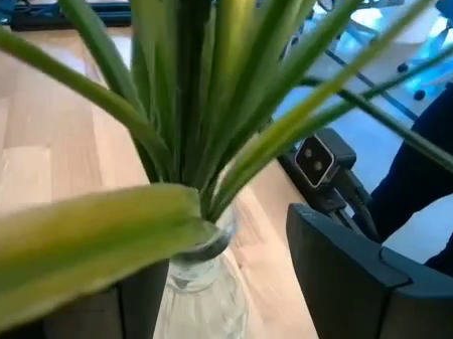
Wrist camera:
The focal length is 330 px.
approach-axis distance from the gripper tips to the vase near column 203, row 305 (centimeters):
7.7
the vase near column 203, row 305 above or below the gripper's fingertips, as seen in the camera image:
below
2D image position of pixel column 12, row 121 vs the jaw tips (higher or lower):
higher
